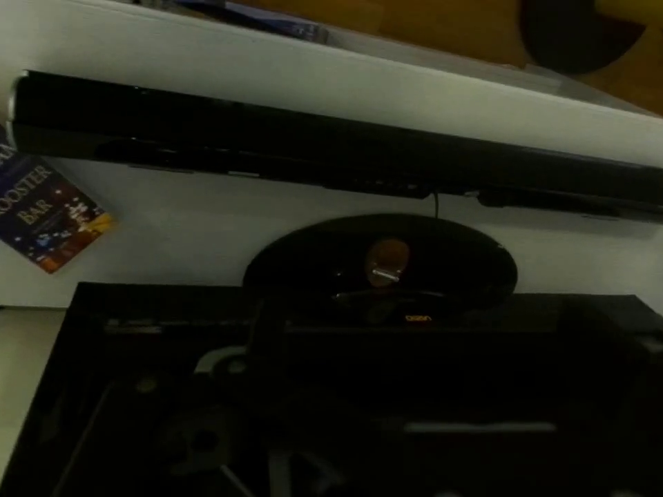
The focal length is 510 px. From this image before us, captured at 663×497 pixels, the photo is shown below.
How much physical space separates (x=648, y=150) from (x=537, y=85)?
0.461m

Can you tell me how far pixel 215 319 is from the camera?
59.8cm

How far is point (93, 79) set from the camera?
503 mm

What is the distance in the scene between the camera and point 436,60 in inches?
42.72

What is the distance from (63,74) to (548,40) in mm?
1093

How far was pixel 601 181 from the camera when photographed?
2.042 ft

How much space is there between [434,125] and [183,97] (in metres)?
0.292

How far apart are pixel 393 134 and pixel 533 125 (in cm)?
20.6

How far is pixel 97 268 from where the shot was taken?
2.027ft

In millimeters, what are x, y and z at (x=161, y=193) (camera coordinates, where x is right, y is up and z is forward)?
(-196, 63, 582)

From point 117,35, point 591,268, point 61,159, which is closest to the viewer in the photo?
point 117,35

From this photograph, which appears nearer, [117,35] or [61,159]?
[117,35]

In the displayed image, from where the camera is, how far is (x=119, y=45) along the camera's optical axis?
1.619ft

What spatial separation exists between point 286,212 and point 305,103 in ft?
0.444

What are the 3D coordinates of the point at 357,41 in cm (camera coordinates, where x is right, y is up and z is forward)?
(5.3, 42.3, 103.9)

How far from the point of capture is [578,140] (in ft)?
2.181

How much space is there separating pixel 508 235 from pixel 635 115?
0.218 m

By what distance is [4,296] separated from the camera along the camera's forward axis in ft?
2.003

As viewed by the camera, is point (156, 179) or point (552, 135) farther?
point (552, 135)

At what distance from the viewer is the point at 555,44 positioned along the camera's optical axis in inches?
47.43

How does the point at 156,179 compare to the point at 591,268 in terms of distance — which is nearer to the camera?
the point at 156,179

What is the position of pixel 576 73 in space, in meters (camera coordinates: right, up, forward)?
(0.603, 0.432, 1.256)

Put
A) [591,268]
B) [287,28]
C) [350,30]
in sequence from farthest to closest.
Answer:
[350,30], [287,28], [591,268]
